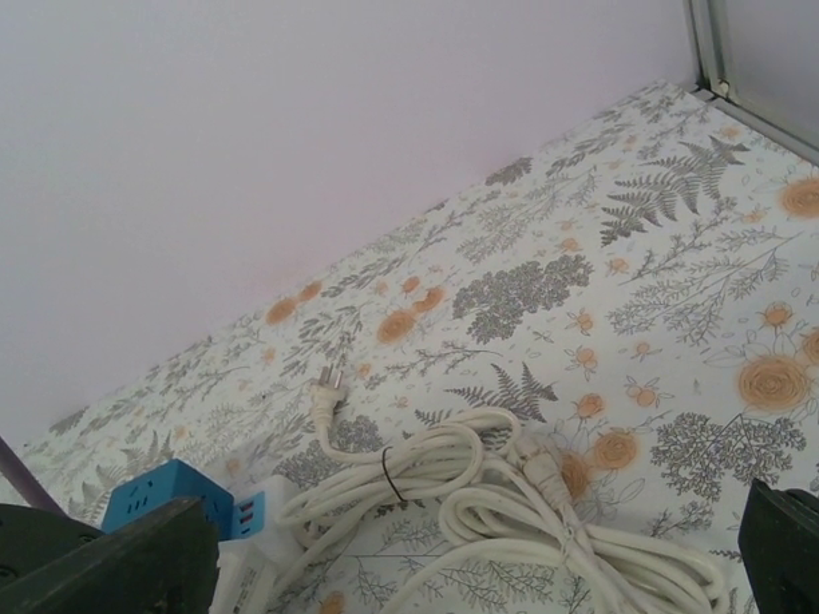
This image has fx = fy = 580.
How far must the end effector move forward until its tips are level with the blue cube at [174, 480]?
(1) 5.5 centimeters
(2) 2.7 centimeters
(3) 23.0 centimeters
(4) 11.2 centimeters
3
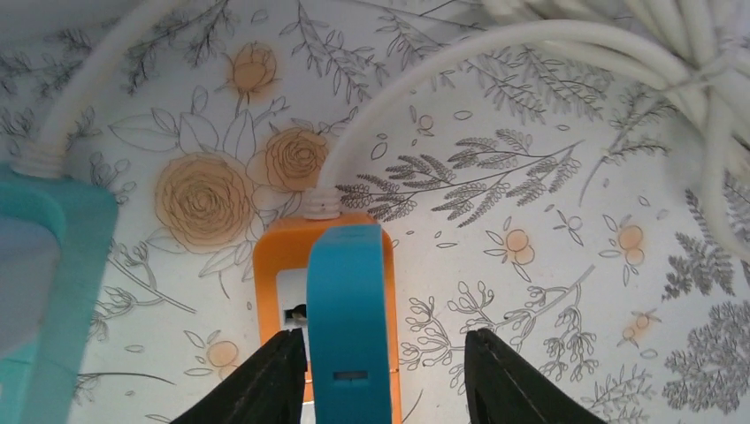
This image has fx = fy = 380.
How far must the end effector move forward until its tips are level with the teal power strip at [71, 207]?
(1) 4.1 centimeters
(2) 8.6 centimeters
1
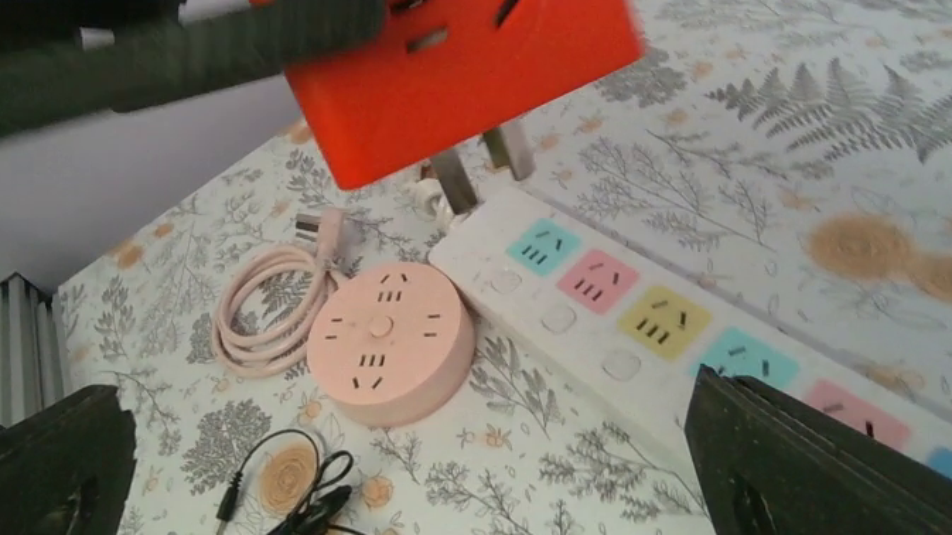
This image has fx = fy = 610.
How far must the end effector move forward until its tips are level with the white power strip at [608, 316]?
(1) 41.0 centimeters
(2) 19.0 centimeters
2
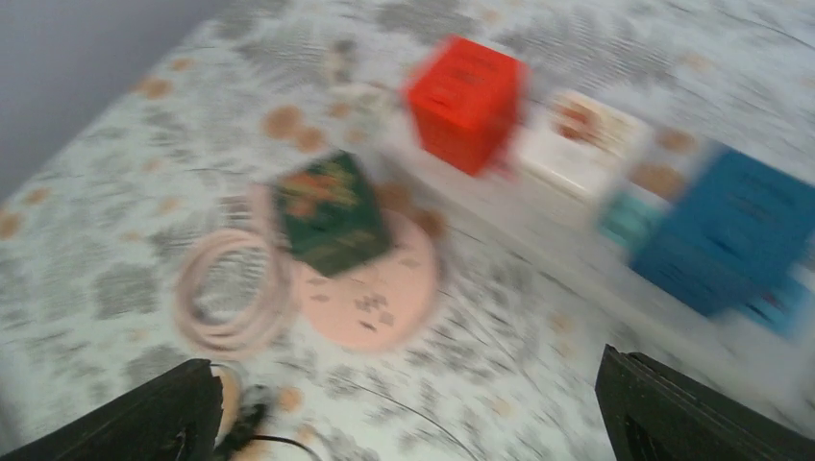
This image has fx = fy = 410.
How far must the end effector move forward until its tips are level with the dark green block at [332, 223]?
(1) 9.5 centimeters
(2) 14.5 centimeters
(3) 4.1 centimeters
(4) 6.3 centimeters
2
